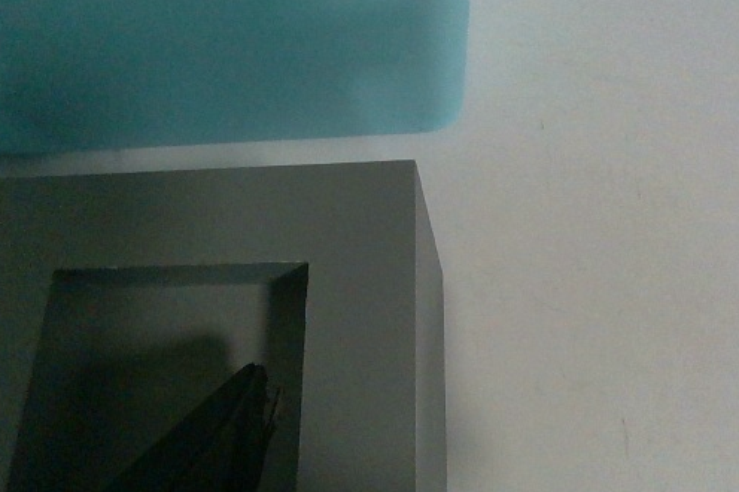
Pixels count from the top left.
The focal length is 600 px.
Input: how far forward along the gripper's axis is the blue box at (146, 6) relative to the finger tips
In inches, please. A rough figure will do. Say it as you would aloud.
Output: three inches
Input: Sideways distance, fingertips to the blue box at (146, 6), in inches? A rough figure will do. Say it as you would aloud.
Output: three inches to the left
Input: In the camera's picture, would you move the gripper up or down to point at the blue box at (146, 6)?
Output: up
